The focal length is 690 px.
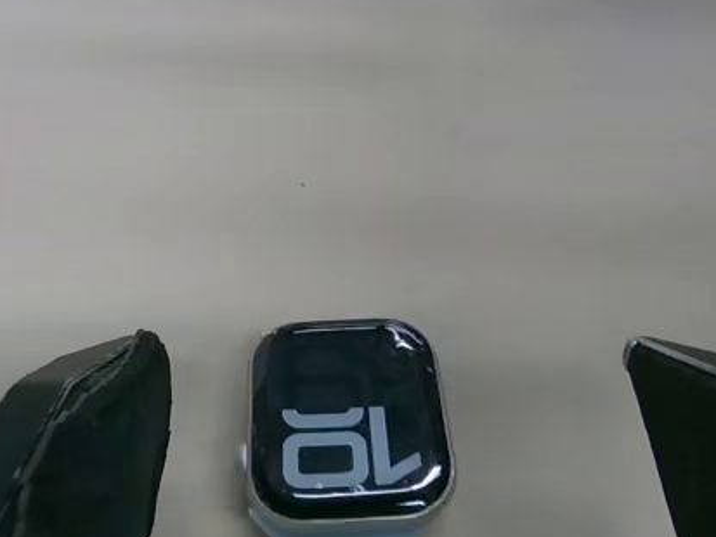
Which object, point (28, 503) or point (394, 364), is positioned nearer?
point (28, 503)

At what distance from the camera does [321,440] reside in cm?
11.6

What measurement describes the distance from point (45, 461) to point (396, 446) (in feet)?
0.218

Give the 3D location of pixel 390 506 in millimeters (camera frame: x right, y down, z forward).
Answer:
(5, 39, 110)

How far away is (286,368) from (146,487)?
4.2cm

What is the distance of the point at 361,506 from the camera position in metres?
0.110

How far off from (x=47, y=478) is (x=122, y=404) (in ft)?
0.061

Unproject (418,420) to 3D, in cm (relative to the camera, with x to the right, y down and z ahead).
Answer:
(1.0, 2.7, 11.9)

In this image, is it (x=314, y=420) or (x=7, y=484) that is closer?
(x=7, y=484)

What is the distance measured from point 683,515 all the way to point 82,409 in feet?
0.242

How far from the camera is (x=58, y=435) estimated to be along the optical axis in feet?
0.206

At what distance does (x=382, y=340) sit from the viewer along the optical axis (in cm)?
12.8

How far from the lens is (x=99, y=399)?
0.072 metres

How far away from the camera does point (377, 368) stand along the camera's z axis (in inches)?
4.91

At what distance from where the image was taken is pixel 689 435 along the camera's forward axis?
84 millimetres

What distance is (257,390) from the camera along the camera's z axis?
123 millimetres

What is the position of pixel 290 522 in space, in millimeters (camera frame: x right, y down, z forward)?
(-11, 42, 110)

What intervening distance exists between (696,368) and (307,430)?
0.204 feet

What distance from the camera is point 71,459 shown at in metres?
0.064

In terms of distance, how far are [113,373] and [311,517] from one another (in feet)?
0.152
